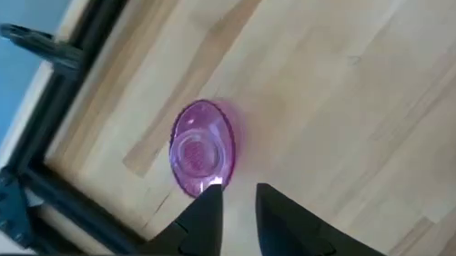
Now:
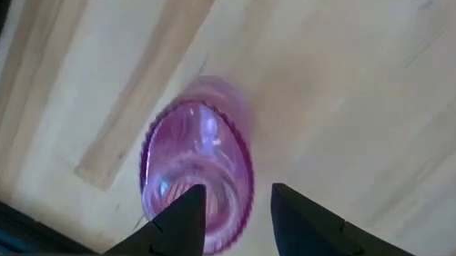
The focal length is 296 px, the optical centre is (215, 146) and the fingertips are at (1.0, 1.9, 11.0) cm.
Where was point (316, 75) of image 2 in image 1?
[289, 102]
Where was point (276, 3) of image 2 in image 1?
[264, 56]
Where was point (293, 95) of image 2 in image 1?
[274, 115]
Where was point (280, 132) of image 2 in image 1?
[264, 141]
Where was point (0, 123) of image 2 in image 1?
[79, 125]
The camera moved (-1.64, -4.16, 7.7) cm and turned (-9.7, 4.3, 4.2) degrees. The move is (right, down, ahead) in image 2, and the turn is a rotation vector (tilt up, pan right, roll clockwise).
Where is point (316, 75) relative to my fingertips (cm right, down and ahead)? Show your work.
Same point in image 1: (289, 102)
Lens distortion: small
Without the rotation = (289, 102) rotated by (9.7, -4.3, -4.2) degrees = (263, 45)
Parallax in x = 263 − 316 = -53 px
Pixels from centre = 263 − 215 = 48 px
Depth = (focal length × move right − pixels from centre × move ahead) / parallax = (296 × (-1.64) − 48 × 7.7) / (-53) = (-485.44 − 369.6) / (-53) = -855.04 / (-53) = 16.1 cm
Right of the camera = (x − centre x) × depth / focal length = (316 − 215) × 16.1 / 296 = 5.5 cm
Down from the camera = (y − centre y) × depth / focal length = (75 − 146) × 16.1 / 296 = -3.9 cm
From the fingertips = (right, down, depth) − fingertips = (5.5, -3.9, 16.1) − (1.0, 1.9, 11.0) = (4.5, -5.8, 5.1) cm
Would the fingertips close on that exact spot? no
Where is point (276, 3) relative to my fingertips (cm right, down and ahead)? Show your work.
Same point in image 1: (264, 56)
Lens distortion: small
Without the rotation = (264, 56) rotated by (9.7, -4.3, -4.2) degrees = (235, -4)
Parallax in x = 235 − 276 = -41 px
Pixels from centre = 235 − 215 = 20 px
Depth = (focal length × move right − pixels from centre × move ahead) / parallax = (296 × (-1.64) − 20 × 7.7) / (-41) = (-485.44 − 154) / (-41) = -639.44 / (-41) = 15.6 cm
Right of the camera ≈ 3.2 cm
Down from the camera ≈ -7.7 cm
From the fingertips = (right, down, depth) − fingertips = (3.2, -7.7, 15.6) − (1.0, 1.9, 11.0) = (2.2, -9.6, 4.6) cm
Would the fingertips close on that exact spot? no
